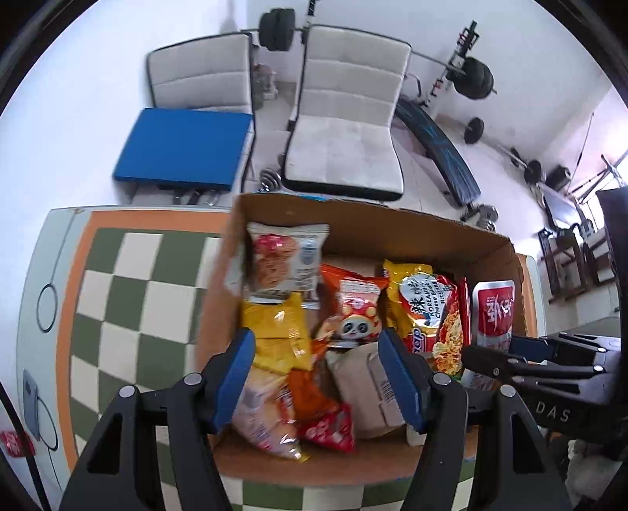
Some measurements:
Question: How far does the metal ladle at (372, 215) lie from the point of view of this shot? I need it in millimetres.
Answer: Not visible.

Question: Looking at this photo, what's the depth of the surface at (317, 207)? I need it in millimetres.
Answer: 235

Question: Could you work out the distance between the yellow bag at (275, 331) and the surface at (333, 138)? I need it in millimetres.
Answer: 812

